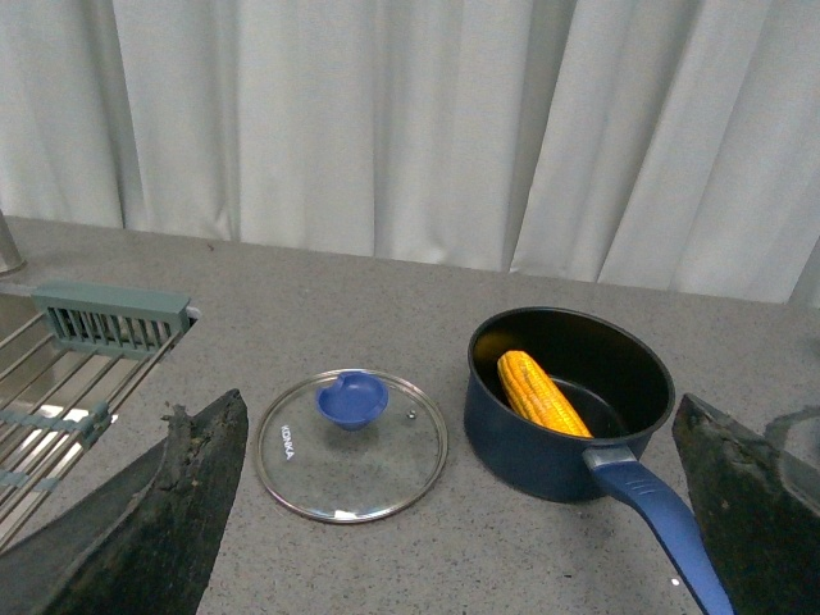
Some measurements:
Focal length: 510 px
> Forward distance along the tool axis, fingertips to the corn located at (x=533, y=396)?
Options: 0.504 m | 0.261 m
0.261 m
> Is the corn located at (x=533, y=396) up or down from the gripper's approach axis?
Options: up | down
down
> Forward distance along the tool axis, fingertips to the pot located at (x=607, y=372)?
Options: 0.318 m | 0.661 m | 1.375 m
0.318 m
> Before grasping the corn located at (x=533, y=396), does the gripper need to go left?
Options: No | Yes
No
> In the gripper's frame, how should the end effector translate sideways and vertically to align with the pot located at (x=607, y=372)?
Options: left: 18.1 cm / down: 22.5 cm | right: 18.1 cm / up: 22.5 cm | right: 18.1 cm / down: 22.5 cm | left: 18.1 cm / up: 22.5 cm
right: 18.1 cm / down: 22.5 cm
